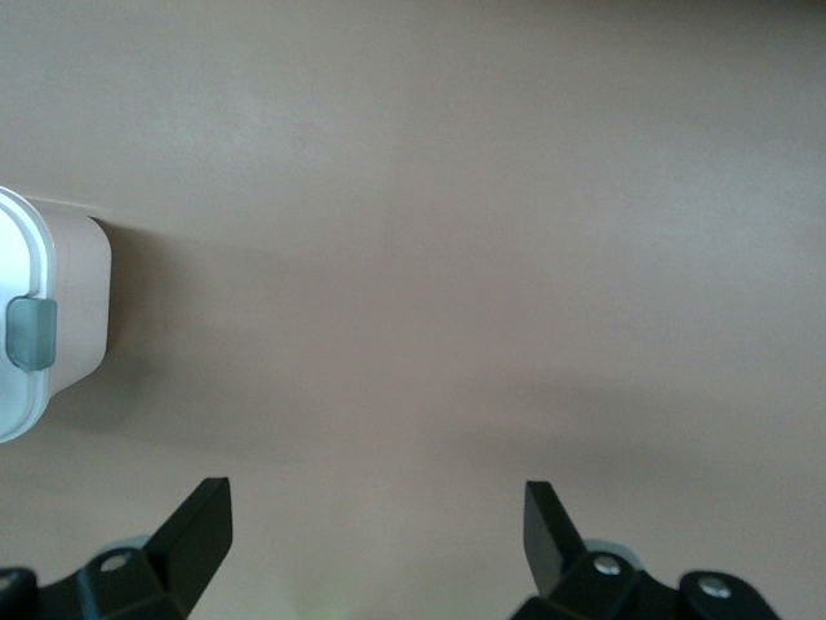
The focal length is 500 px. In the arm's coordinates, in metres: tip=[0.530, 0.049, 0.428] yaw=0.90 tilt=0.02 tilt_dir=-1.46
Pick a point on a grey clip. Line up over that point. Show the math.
Grey clip: at (30, 333)
Going straight down, the gripper lands at: (409, 314)
Offset right in the image ≈ -0.329 m
Offset up in the image ≈ 0.007 m (measured in the arm's xy plane; from this camera angle, the point appears below the landing spot)
Image right, in the arm's axes = (cos(yaw), sin(yaw)) = (cos(0.90), sin(0.90)) = (0.622, 0.783)
Image up, in the arm's axes = (-sin(yaw), cos(yaw)) = (-0.783, 0.622)
Move = offset right * image right + offset up * image up = -0.329 * (0.622, 0.783) + 0.007 * (-0.783, 0.622) = (-0.210, -0.253) m
New position = tip + move = (0.530, 0.049) + (-0.210, -0.253) = (0.320, -0.204) m
Length of the move = sqrt((-0.210)^2 + (-0.253)^2) = 0.329 m
Lined up before moving (within 0.02 m)? 0.329 >= 0.02, so no
